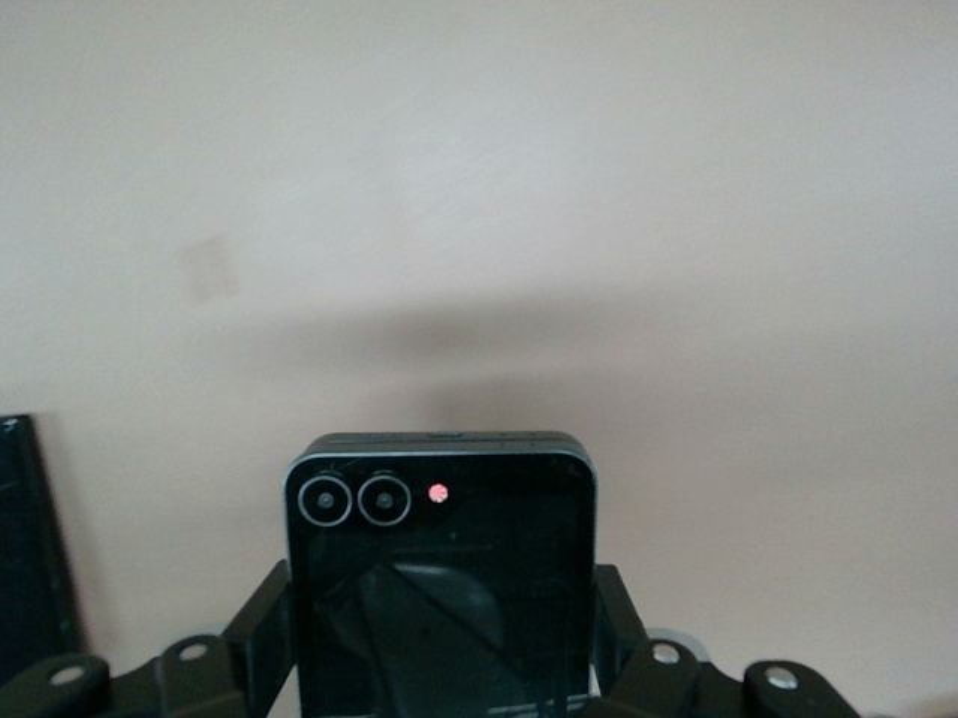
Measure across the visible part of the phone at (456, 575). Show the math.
Actual span ≈ 7.0 cm
Endpoints: (291, 575), (592, 575)
Span in pixels = 592 − 291 = 301 px
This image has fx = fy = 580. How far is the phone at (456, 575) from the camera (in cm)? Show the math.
Distance from the camera = focal length × actual span ÷ span in pixels = 580 × 7.0 ÷ 301 = 13.5 cm
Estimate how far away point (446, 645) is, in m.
0.136
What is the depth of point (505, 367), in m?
0.311
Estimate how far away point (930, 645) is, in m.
0.363
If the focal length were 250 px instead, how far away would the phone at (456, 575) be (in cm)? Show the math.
Distance from the camera = focal length × actual span ÷ span in pixels = 250 × 7.0 ÷ 301 = 5.8 cm
